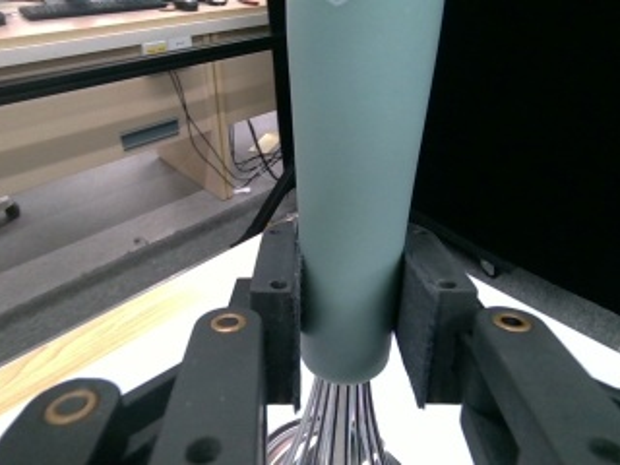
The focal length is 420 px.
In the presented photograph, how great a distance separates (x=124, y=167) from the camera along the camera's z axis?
1.64 meters

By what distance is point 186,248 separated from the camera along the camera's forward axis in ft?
5.39

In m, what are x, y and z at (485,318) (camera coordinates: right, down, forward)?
(0.029, 0.014, 0.071)

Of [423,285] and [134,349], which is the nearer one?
[423,285]

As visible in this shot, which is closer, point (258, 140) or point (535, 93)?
point (535, 93)

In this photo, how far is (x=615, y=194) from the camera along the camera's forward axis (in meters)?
0.80

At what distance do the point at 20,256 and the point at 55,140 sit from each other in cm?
44.9

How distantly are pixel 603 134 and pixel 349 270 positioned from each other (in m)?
0.88

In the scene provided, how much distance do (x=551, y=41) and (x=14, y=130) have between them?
1.24 meters

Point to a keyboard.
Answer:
(86, 6)

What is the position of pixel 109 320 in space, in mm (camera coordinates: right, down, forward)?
(-271, 119, 559)

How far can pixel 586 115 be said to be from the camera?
2.523 ft

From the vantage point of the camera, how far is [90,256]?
1697 mm

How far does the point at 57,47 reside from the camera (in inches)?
40.25

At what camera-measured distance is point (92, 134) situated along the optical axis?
1.21 metres

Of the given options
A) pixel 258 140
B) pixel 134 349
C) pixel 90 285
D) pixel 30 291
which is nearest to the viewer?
pixel 134 349

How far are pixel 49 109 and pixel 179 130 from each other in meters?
0.40

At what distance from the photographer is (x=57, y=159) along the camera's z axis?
1165 mm
